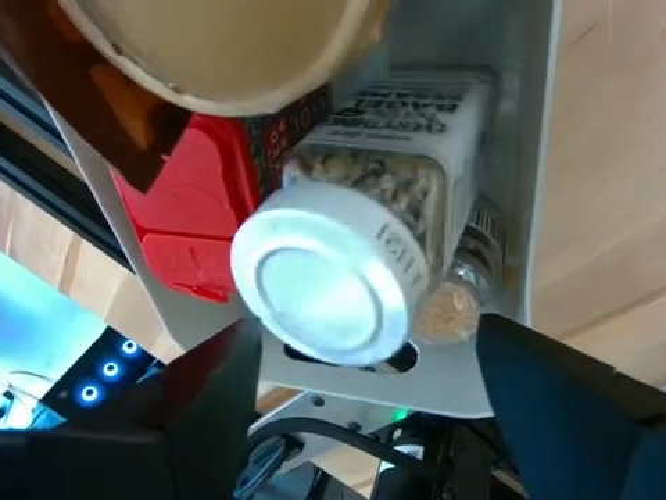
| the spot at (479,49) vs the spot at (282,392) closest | The spot at (479,49). |
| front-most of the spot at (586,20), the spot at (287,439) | The spot at (586,20). |
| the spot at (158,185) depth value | 0.131 metres. |
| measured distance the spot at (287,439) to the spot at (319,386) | 0.171 metres. |
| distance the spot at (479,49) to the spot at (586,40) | 0.034 metres. |
